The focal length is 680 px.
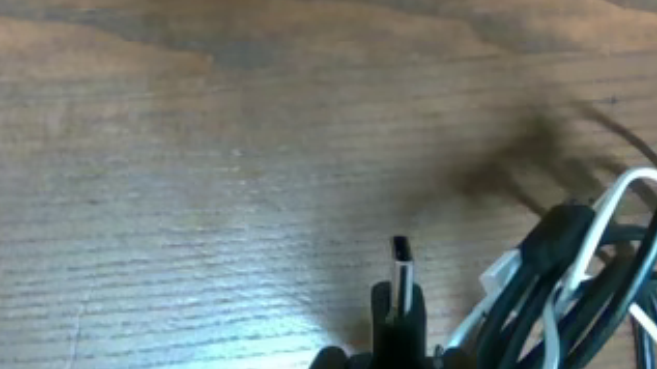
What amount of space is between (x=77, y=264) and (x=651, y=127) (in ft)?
0.610

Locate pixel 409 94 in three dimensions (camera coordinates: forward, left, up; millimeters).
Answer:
(205, -25, 28)

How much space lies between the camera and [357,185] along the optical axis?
20.7cm

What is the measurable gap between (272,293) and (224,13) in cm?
8.4

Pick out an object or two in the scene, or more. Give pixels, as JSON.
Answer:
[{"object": "small plug", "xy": [403, 280]}]

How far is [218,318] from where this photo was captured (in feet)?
0.678

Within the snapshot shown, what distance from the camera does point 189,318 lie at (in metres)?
0.205

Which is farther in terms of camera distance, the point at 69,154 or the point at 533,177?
the point at 533,177

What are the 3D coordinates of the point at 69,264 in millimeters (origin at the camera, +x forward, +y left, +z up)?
(199, 72, -22)

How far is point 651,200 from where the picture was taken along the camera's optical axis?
0.222 m

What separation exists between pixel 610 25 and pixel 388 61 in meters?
0.076

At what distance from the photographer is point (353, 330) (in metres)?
0.214

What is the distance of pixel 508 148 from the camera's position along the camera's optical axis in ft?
0.696

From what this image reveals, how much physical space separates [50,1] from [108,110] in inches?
1.30

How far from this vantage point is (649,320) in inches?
8.62

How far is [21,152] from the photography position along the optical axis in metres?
0.193

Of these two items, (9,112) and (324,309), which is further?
(324,309)
